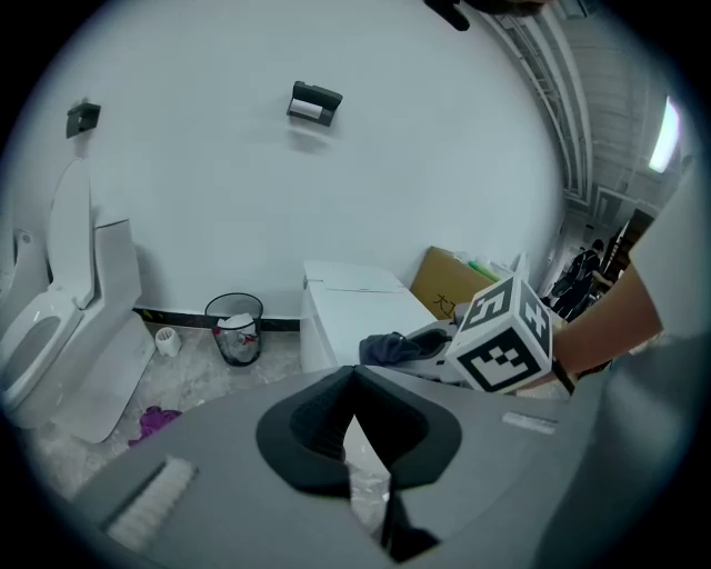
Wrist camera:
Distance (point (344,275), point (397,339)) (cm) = 40
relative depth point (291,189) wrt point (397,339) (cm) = 35
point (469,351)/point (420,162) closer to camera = point (469,351)
